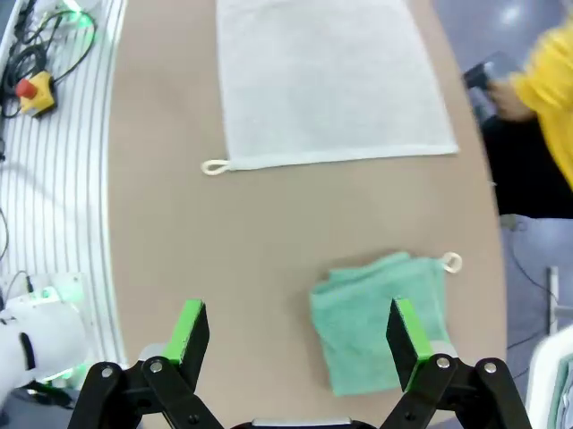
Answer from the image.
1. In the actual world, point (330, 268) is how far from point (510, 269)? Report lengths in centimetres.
143.9 cm
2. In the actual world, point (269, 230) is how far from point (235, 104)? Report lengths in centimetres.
19.2 cm
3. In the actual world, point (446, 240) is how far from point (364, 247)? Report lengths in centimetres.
13.3 cm
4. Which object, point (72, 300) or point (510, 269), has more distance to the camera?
Point (510, 269)
